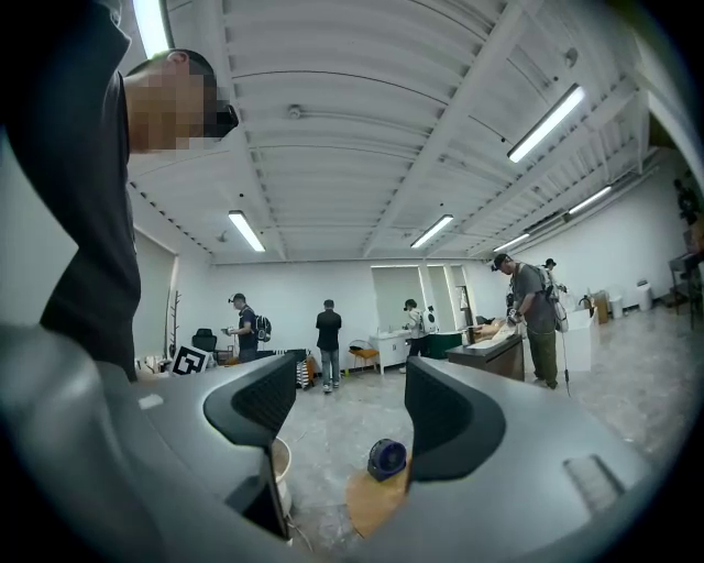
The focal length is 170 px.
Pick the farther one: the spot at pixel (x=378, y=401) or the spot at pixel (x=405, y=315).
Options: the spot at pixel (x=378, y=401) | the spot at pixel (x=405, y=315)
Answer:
the spot at pixel (x=405, y=315)
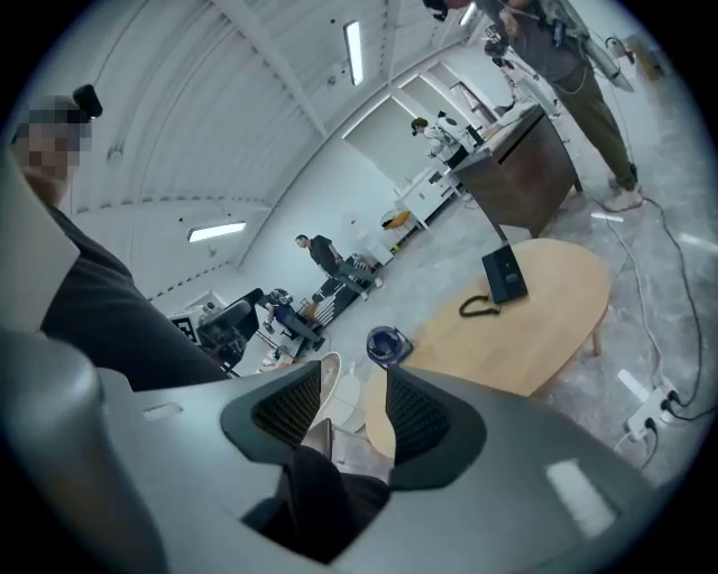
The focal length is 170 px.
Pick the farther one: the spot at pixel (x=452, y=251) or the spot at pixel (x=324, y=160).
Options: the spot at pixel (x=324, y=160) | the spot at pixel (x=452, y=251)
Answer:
the spot at pixel (x=324, y=160)
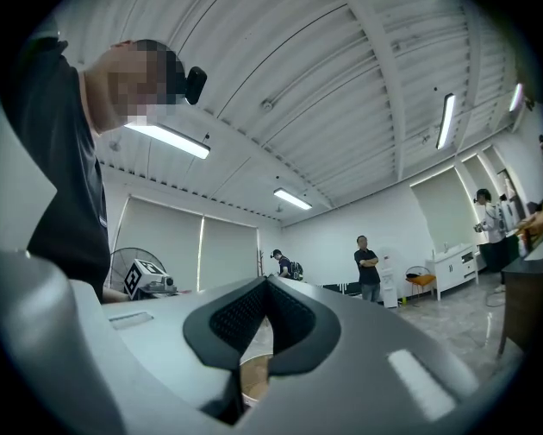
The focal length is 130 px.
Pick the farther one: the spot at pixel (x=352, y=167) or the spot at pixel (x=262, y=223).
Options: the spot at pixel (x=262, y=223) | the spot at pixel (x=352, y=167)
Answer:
the spot at pixel (x=262, y=223)
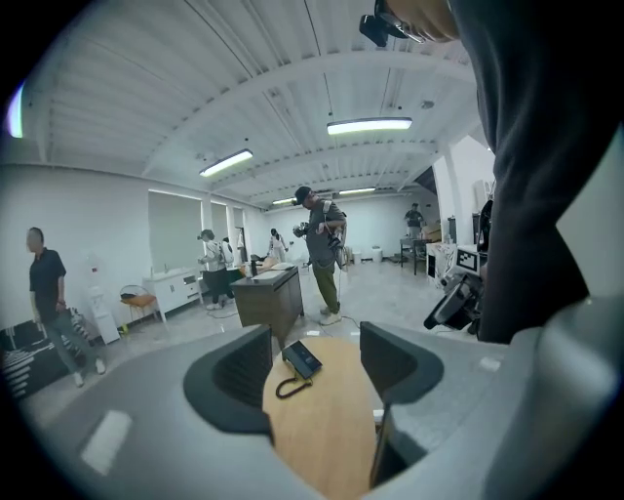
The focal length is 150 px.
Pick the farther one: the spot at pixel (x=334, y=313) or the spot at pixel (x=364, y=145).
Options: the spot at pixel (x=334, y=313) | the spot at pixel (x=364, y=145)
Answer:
the spot at pixel (x=364, y=145)
